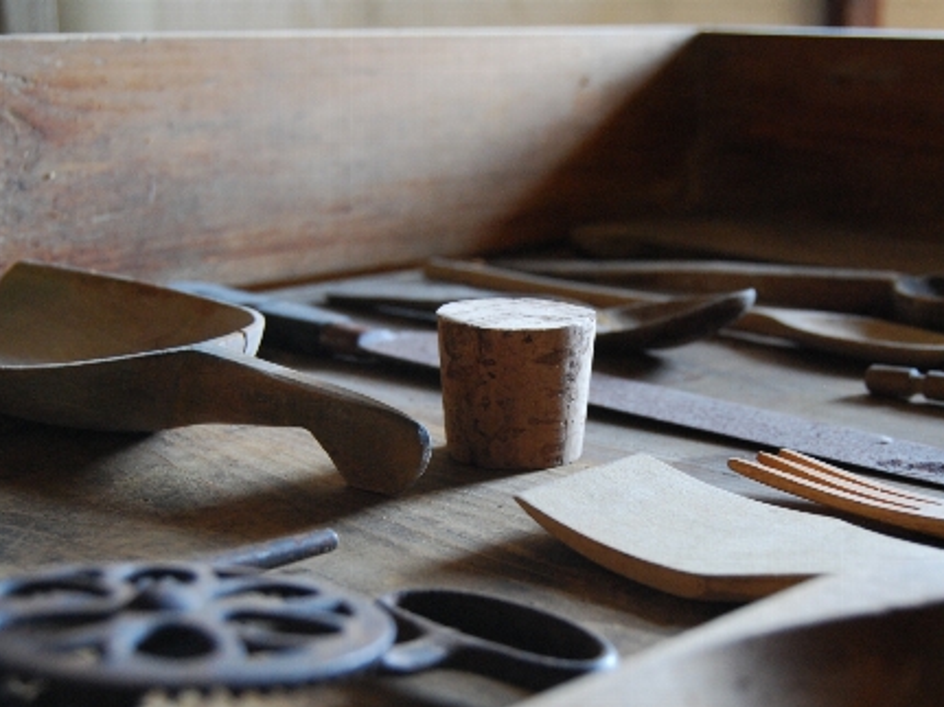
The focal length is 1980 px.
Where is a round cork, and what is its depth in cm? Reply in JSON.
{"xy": [515, 381], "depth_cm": 55.1}
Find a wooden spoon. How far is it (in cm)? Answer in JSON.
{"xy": [859, 290], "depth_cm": 75.6}
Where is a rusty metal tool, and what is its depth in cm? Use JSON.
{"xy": [708, 414], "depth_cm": 60.7}
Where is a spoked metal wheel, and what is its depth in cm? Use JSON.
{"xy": [163, 629], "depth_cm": 38.3}
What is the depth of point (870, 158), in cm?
92.2
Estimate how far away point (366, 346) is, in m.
0.668
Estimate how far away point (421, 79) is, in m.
0.844
